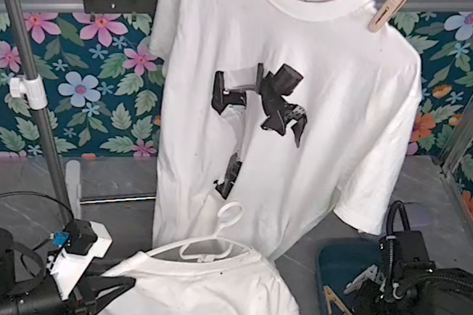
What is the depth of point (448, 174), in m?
1.27
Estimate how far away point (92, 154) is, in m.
1.24
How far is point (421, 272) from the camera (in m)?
0.70
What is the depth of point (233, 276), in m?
0.77
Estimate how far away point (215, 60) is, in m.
0.83
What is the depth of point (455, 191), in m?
1.23
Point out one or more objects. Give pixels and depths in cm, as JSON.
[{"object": "white printed t-shirt", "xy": [284, 101], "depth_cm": 76.8}, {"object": "beige right clothespin", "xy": [396, 4], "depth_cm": 59.1}]
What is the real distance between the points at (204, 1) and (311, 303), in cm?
56.8
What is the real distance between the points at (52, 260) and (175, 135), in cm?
41.7
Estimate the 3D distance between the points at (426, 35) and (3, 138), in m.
0.91
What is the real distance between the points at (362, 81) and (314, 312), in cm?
46.9
